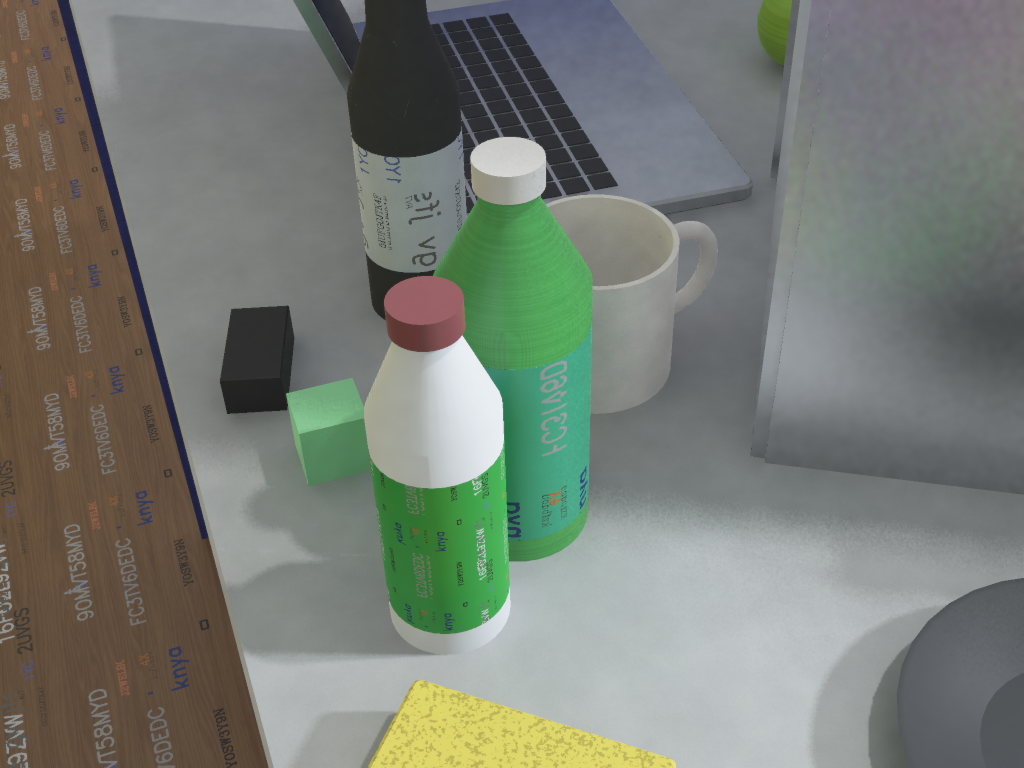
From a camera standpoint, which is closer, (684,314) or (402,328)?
(402,328)

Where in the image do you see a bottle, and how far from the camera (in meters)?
(438, 474), 0.513 meters

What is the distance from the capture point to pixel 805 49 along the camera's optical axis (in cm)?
52.7

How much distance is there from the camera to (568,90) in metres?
0.948

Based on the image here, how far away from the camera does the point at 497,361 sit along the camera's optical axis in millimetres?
546

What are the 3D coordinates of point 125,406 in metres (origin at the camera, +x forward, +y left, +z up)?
(1.869, 0.552, -0.032)

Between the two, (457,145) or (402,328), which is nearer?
(402,328)

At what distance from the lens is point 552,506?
0.609m

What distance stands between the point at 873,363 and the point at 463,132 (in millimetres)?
388

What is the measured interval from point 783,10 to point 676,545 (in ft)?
1.582

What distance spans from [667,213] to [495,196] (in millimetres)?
347

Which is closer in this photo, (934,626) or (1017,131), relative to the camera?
(1017,131)

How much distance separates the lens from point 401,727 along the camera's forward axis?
0.532 metres

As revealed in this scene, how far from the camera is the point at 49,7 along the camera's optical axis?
2855mm

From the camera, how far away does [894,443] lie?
64.9cm

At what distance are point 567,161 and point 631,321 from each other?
0.783ft

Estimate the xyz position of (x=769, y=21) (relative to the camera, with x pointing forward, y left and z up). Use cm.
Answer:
(95.7, -18.8, 26.5)

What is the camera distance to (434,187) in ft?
2.318
